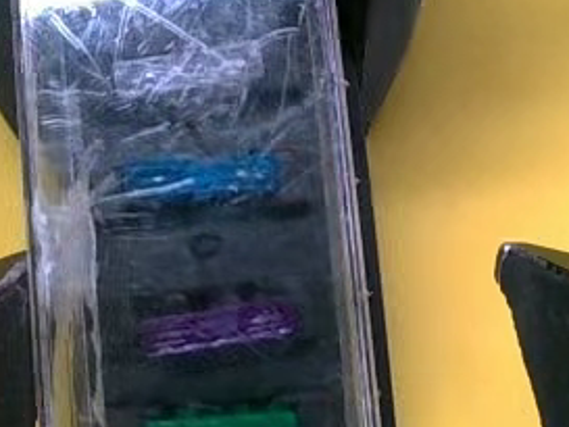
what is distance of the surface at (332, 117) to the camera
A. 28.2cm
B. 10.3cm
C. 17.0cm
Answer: B.
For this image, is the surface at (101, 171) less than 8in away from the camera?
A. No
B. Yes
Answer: B.
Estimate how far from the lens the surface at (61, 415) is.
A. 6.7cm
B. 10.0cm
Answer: B.
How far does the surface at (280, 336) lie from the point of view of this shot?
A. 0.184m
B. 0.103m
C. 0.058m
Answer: B.
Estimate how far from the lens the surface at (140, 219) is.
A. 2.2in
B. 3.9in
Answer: B.
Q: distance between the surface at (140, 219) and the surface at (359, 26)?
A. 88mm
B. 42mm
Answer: B.
